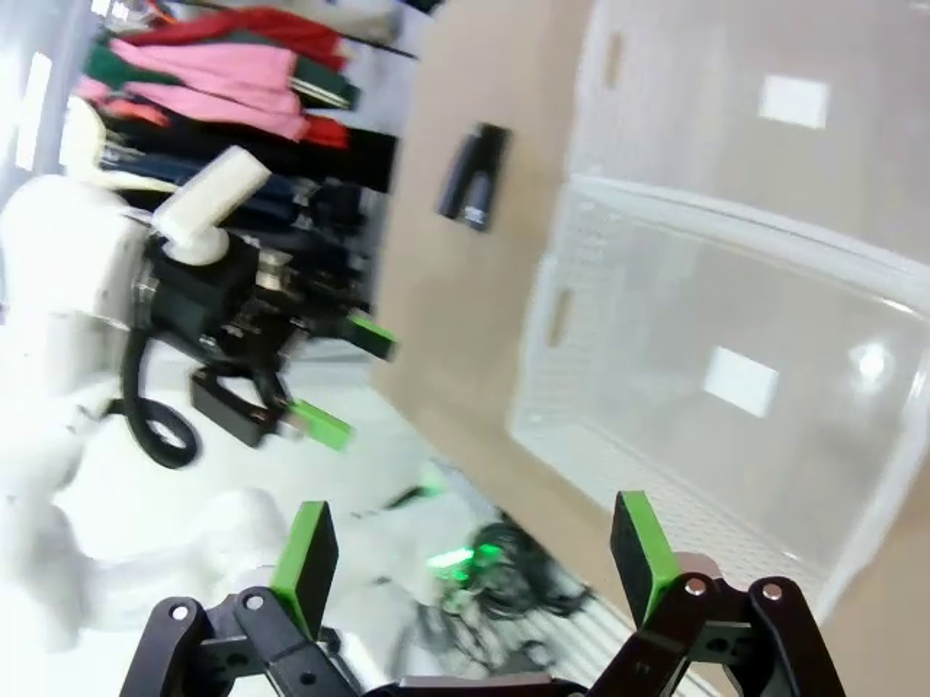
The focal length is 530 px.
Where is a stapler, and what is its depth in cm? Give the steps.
Location: (474, 177)
Edge pixels: (452, 166), (497, 182)
Size in the image = √((497 − 452)² + (182 − 166)²) = 48 px
Physical size ≈ 5.2 cm
Depth = focal length × physical size / size in the image = 530 × 5.2 / 48 = 57.4 cm
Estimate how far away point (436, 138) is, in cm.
64.9
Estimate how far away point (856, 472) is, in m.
0.27
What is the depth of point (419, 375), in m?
0.71
